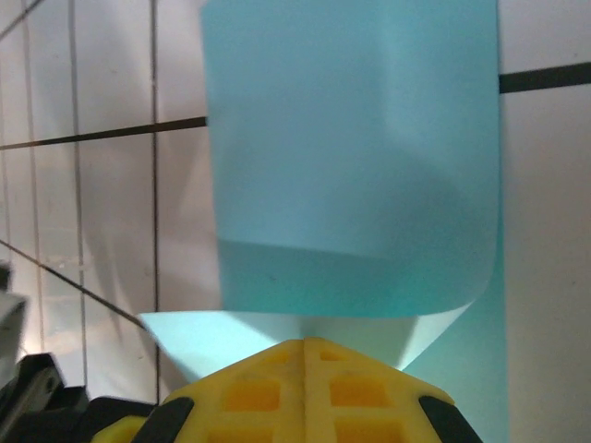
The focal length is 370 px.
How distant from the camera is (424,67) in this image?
0.086 meters

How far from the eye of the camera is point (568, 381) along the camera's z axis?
0.237 feet

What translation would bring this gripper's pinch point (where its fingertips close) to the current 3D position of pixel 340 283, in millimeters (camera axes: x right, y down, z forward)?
(11, -17, 13)

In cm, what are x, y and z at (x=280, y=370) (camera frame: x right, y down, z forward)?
(-0.3, 2.9, 7.4)

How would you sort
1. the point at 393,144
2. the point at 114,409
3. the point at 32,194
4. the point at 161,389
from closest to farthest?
the point at 393,144 → the point at 114,409 → the point at 161,389 → the point at 32,194

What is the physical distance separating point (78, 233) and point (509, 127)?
0.254 metres

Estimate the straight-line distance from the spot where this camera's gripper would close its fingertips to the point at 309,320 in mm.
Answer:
21

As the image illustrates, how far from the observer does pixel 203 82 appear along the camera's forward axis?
142 millimetres

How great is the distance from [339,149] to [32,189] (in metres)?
0.308

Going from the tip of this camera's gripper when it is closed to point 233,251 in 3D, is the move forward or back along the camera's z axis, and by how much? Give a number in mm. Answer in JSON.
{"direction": "forward", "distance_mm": 45}

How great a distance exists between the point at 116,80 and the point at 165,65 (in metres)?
0.049

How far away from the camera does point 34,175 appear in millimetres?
297

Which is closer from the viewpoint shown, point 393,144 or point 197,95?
point 393,144

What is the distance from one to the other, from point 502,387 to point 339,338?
0.042 metres

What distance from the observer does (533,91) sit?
2.86 inches

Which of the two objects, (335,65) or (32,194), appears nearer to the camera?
(335,65)

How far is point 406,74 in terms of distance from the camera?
8.9 centimetres

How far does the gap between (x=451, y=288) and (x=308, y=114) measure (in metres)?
0.063

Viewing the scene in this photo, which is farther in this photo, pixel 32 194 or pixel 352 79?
pixel 32 194

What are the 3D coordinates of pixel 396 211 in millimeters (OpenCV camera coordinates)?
(26, -3, 94)

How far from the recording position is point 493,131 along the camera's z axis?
0.255ft

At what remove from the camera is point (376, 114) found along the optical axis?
95mm

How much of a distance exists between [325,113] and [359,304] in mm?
56

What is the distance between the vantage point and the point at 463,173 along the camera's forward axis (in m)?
0.082

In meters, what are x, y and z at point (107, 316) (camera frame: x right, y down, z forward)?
(-0.114, 0.055, 0.220)

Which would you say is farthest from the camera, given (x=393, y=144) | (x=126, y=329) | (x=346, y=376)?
(x=126, y=329)

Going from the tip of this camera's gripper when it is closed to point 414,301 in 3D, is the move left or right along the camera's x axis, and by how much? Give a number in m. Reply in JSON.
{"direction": "right", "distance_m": 0.028}
